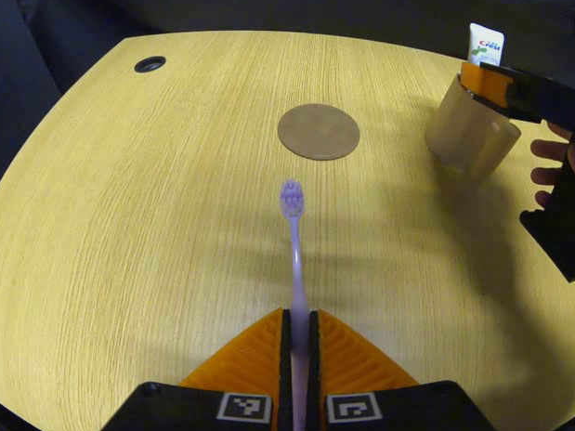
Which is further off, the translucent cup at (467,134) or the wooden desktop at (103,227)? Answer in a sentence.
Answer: Out of the translucent cup at (467,134) and the wooden desktop at (103,227), the one further from the camera is the translucent cup.
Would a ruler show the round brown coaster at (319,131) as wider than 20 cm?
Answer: no
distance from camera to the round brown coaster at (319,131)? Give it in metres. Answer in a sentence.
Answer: In this image, the depth of the round brown coaster at (319,131) is roughly 0.306 m.
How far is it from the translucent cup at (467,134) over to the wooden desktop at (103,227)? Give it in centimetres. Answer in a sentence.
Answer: A string stretched from the translucent cup at (467,134) to the wooden desktop at (103,227) would measure 35.9 cm.
